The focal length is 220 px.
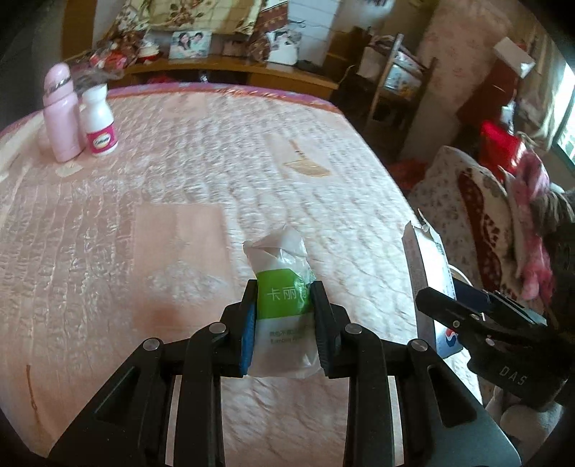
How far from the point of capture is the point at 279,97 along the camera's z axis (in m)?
0.515

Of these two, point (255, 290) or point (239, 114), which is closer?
point (255, 290)

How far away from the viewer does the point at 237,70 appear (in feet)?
3.227

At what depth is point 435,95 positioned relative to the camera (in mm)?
1034

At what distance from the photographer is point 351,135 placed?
0.463m

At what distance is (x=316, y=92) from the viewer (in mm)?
1159

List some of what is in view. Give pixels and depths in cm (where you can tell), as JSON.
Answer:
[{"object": "pink quilted bed", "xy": [162, 201], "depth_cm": 21.6}, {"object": "torn box", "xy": [426, 266], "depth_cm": 14.4}, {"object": "white bottle", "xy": [99, 122]}, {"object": "pink bottle", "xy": [61, 115]}]

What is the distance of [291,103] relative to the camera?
1.660 ft

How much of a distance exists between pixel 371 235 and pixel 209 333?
0.240 m

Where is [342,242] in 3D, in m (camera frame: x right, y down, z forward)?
(0.066, 0.008, 0.246)

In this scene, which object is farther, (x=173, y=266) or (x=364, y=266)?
(x=364, y=266)

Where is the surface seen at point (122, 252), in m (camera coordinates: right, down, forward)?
(-0.154, 0.016, 0.169)

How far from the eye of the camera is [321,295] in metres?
0.099

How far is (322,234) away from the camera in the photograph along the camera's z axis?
0.808ft

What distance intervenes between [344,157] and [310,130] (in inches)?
3.90

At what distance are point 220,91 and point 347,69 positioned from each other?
4.177 ft

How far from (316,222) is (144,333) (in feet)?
0.689

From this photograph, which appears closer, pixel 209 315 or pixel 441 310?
pixel 441 310
